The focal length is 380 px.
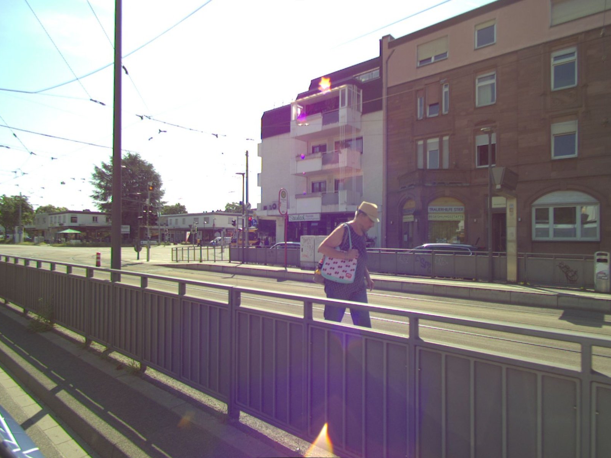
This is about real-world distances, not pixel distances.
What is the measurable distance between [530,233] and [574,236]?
1.85 meters

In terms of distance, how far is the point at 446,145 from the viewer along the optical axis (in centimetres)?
2310

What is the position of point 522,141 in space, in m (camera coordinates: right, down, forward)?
(11.46, -4.50, 20.19)

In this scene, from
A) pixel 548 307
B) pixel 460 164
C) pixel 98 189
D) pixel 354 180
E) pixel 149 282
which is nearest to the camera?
pixel 548 307

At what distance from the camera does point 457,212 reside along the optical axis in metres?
22.2

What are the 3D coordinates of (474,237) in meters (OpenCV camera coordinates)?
(9.57, 0.45, 21.73)

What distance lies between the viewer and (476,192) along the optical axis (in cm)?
2170

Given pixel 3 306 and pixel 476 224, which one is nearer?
pixel 3 306

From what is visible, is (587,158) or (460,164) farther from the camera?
(460,164)

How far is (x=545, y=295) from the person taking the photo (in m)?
9.19

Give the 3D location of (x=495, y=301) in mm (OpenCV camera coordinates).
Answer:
(4863, 1809, 9803)

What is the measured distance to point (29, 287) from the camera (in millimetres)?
6278

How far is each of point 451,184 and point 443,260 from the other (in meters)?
10.3

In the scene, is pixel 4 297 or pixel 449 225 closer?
pixel 4 297

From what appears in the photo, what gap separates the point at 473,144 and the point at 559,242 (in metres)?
6.77

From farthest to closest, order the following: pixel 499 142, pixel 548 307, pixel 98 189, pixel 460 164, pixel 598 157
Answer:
pixel 98 189
pixel 460 164
pixel 499 142
pixel 598 157
pixel 548 307

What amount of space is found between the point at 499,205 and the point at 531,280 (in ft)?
35.4

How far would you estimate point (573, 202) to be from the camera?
18.9 metres

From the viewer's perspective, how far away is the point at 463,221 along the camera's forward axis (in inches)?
887

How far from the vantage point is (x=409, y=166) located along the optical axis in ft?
80.3

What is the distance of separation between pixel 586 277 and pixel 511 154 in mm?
11893

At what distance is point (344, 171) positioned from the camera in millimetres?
27496

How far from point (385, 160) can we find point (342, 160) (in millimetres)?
2870
